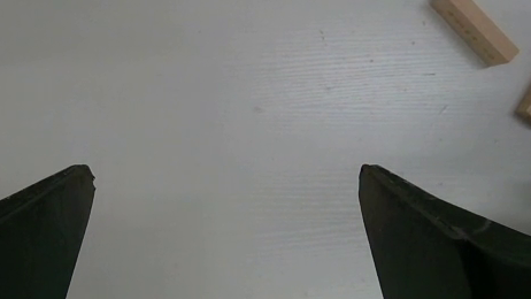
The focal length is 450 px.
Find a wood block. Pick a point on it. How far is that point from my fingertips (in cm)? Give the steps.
Where the fingertips would meet: pixel (222, 175), depth ≈ 14.9 cm
Wood block: pixel (455, 7), depth ≈ 35.8 cm
Forward = object depth - fingertip depth = 35.8 - 14.9 = 20.9 cm
Right of the fingertips ≈ 17.9 cm
Down from the fingertips ≈ -11.1 cm
Total distance = √(forward² + right² + down²) = √(20.9² + 17.9² + (-11.1)²) = 29.7 cm
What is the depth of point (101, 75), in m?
0.351
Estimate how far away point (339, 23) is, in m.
0.372
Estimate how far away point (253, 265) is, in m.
0.359
